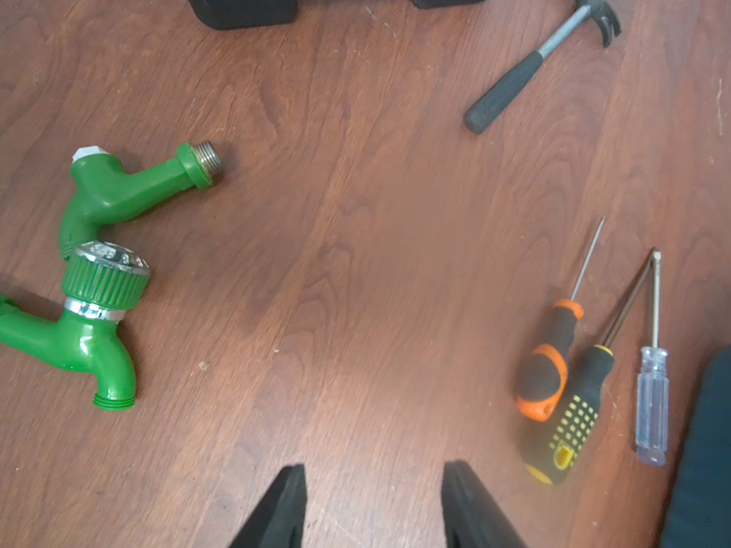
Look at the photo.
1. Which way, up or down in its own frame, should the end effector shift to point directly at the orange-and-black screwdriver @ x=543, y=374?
down
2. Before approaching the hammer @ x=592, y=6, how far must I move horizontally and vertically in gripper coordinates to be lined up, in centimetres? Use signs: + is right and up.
[18.1, 14.0]
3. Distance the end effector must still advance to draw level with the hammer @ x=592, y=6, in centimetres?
29.7
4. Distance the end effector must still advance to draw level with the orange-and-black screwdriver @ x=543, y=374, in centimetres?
11.5
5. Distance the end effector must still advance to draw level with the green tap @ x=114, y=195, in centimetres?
14.7
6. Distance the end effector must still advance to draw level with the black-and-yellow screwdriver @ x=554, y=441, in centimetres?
9.1
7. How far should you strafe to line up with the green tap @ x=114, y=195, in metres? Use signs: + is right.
-0.161
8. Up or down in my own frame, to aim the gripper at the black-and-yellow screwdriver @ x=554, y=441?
down
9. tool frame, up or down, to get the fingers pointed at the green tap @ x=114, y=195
up
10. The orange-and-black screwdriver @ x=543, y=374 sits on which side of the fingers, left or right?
right
